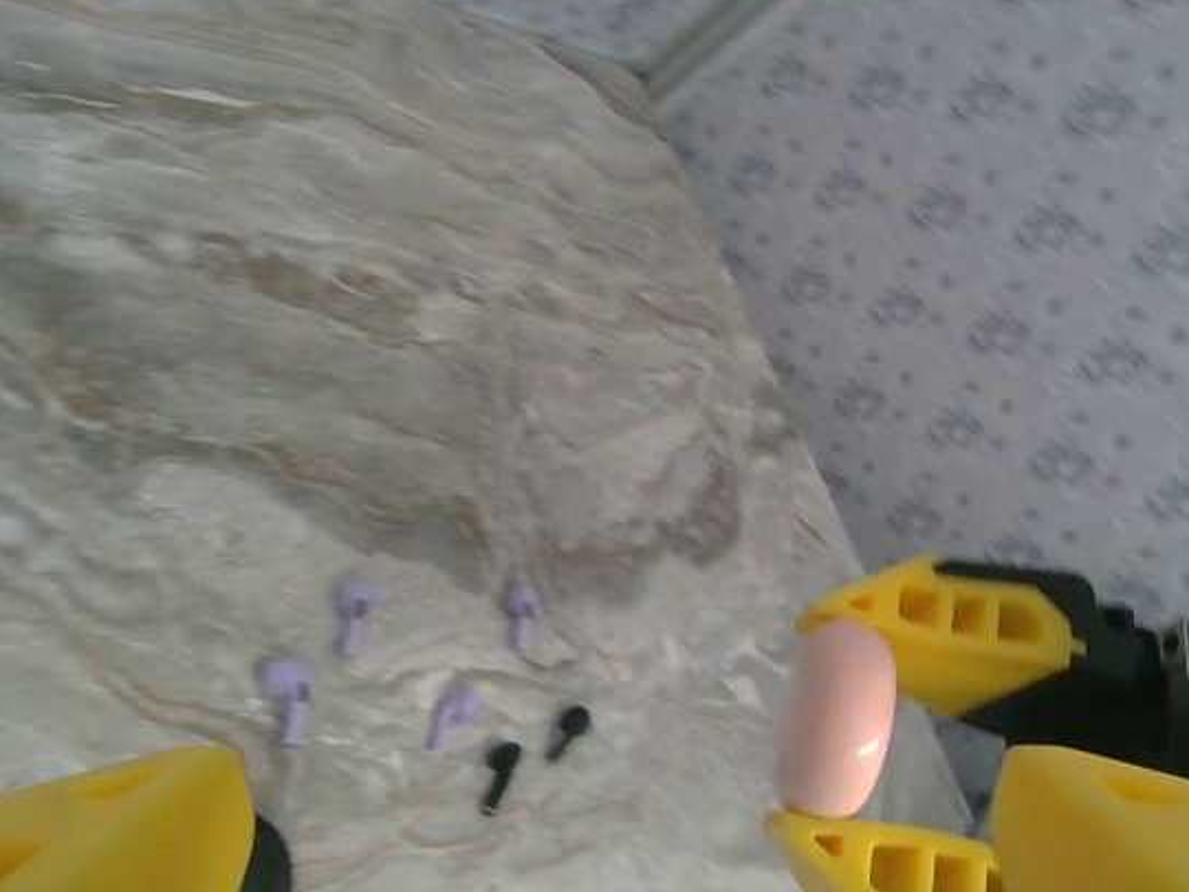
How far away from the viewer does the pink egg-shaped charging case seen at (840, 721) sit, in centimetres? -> 18.0
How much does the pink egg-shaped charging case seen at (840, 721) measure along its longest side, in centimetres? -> 4.2
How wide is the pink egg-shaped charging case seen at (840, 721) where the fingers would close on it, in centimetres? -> 2.1
